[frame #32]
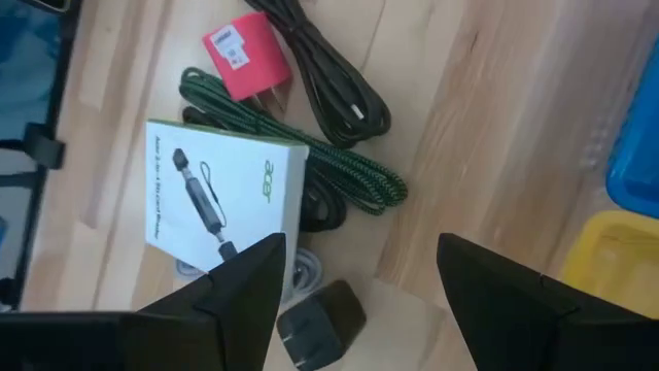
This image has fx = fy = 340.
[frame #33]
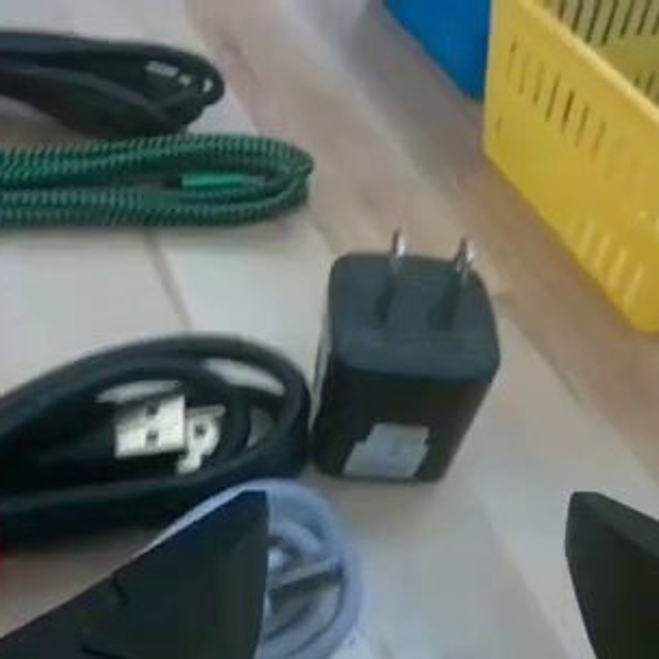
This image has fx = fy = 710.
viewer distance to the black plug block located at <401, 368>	13.1 cm
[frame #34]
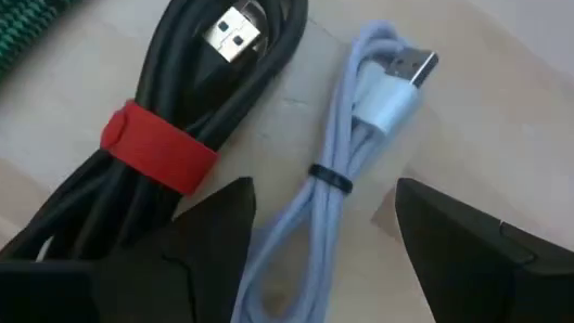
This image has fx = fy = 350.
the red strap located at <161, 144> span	2.8 cm
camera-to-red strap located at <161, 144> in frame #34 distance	8.7 cm
